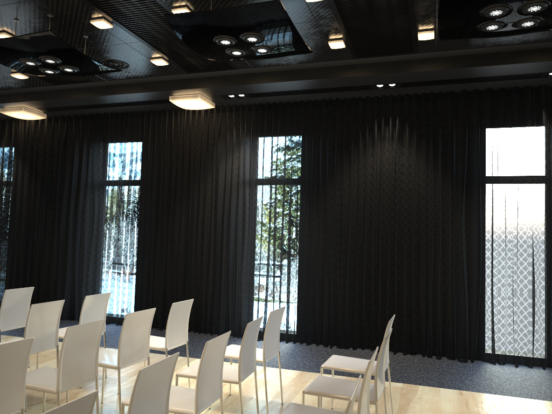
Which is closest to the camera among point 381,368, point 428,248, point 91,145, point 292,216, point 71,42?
point 381,368

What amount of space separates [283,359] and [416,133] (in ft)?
11.1

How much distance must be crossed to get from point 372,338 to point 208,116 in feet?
13.2

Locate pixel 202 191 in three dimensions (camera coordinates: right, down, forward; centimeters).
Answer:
(-113, -24, 733)

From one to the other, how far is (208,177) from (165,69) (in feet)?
5.74

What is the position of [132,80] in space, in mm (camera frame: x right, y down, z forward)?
(-2041, -1811, 6818)

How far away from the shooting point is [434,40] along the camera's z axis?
16.9 ft

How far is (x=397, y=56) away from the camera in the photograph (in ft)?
18.5

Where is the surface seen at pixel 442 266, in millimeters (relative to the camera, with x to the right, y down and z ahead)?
(2176, 777, 6234)

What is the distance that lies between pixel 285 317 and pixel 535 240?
3407mm

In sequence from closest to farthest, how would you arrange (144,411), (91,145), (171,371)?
(144,411), (171,371), (91,145)

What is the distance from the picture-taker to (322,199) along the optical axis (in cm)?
666

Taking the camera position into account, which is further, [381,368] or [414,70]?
[414,70]

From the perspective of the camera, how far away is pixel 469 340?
19.9 ft

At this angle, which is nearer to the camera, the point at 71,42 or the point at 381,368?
the point at 381,368

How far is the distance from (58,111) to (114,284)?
310 cm

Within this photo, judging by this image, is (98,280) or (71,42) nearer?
(71,42)

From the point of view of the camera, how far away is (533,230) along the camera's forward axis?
592 centimetres

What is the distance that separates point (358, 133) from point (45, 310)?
14.7ft

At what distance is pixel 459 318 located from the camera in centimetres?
600

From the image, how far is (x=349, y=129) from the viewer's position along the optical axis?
22.0 feet

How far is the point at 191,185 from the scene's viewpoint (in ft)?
24.4

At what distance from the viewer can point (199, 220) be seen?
7238 millimetres
